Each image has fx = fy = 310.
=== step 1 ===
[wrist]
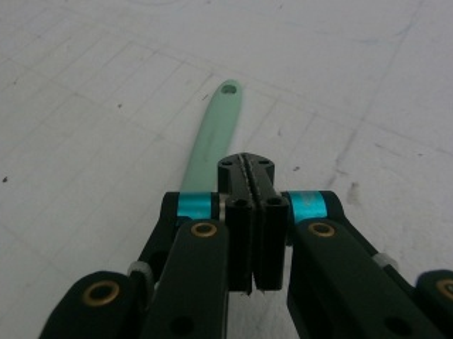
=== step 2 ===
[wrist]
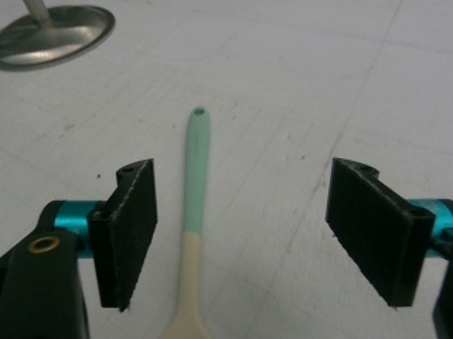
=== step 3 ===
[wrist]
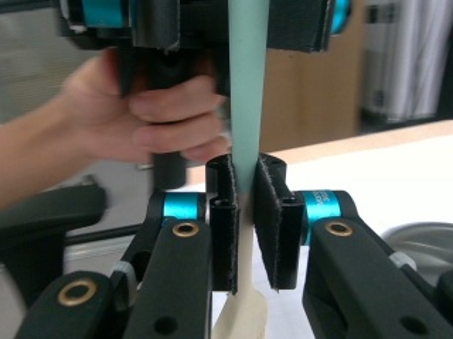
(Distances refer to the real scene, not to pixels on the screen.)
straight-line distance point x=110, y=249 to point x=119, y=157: 1241 millimetres
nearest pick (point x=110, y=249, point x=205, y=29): point x=205, y=29
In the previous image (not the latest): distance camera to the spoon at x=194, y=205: 179 millimetres
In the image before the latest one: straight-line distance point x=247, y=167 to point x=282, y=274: 70 millimetres
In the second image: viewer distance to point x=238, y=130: 217 millimetres
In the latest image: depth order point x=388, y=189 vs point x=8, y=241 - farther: point x=388, y=189
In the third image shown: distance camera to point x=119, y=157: 248 millimetres
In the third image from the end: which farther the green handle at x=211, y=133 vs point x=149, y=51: point x=149, y=51
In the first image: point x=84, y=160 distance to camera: 141 millimetres
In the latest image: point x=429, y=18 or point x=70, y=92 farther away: point x=429, y=18
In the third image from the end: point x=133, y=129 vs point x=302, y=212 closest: point x=302, y=212
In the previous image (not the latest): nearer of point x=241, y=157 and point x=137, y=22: point x=241, y=157
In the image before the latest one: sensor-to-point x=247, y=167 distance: 195 millimetres
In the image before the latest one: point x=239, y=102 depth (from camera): 237 millimetres
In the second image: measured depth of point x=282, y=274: 150 millimetres
